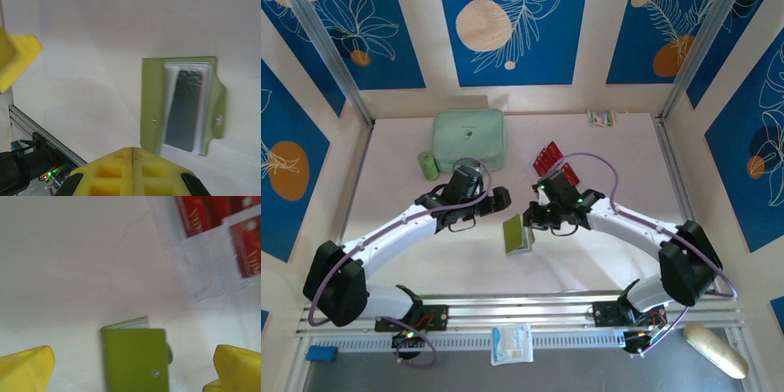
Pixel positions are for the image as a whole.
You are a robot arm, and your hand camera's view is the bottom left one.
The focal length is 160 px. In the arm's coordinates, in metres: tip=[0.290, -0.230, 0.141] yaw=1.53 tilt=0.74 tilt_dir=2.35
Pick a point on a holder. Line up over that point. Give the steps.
Holder: pixel (136, 359)
Spot straight below the gripper: (81, 328)
Gap right in the image ≈ 0.057 m
Gap up in the image ≈ -0.036 m
Image right, in the arm's axes = (cos(yaw), sin(yaw)) = (cos(1.53), sin(1.53)) = (0.041, 0.999)
Image up, in the arm's axes = (-sin(yaw), cos(yaw)) = (-0.999, 0.041)
Move = gap right × image right + gap up × image up = 0.057 × (0.041, 0.999) + (-0.036) × (-0.999, 0.041) = (0.038, 0.055) m
Goal = tip + move = (0.290, -0.230) + (0.038, 0.055) = (0.328, -0.175) m
Length of the move = √(0.038² + 0.055²) = 0.067 m
Lined up already (within 0.02 m)? 0.067 ≥ 0.02, so no
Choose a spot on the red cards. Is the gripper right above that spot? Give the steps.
Red cards: pixel (200, 214)
Spot straight below the gripper: (81, 328)
Gap right in the image ≈ 0.159 m
Gap up in the image ≈ 0.162 m
Image right, in the arm's axes = (cos(yaw), sin(yaw)) = (cos(1.53), sin(1.53)) = (0.041, 0.999)
Image up, in the arm's axes = (-sin(yaw), cos(yaw)) = (-0.999, 0.041)
Move = gap right × image right + gap up × image up = 0.159 × (0.041, 0.999) + 0.162 × (-0.999, 0.041) = (-0.155, 0.165) m
Goal = tip + move = (0.290, -0.230) + (-0.155, 0.165) = (0.135, -0.065) m
Length of the move = √((-0.155)² + 0.165²) = 0.226 m
Lined up (within 0.02 m)? 0.226 ≥ 0.02, so no
